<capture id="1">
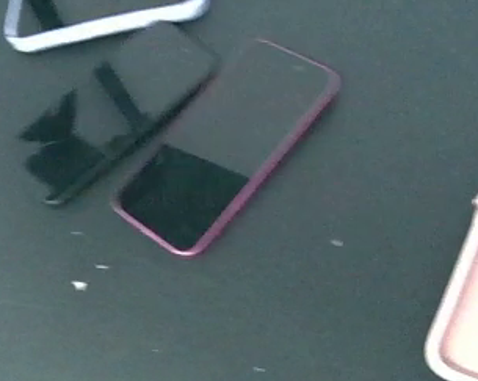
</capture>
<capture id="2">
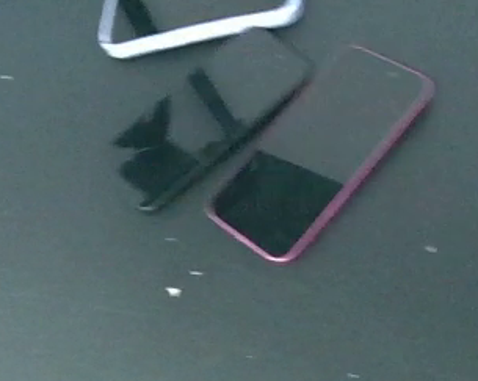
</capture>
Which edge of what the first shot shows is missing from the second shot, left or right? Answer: right
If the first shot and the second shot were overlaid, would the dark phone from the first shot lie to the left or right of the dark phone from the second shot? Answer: left
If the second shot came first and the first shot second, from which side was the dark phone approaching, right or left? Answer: right
